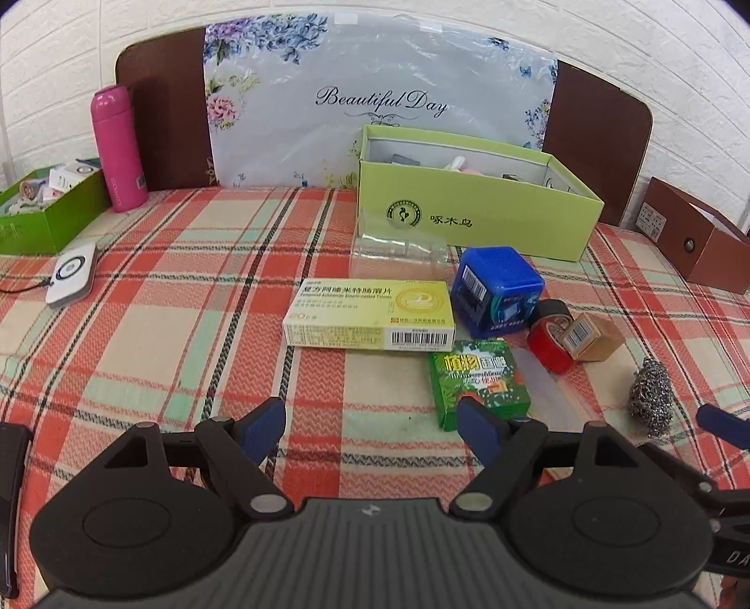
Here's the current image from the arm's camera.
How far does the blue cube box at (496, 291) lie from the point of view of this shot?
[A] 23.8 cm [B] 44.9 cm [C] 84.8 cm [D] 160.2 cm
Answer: A
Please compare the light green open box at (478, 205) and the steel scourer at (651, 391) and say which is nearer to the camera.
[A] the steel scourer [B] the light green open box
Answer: A
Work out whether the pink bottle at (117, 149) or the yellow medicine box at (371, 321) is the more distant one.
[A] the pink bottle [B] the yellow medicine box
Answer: A
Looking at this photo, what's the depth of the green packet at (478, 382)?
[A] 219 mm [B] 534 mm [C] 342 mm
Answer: A
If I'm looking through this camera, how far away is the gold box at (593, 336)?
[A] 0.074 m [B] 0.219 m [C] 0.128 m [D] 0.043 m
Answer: B
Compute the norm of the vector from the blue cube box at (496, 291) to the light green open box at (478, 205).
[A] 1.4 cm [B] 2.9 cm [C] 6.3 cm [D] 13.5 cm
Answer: D
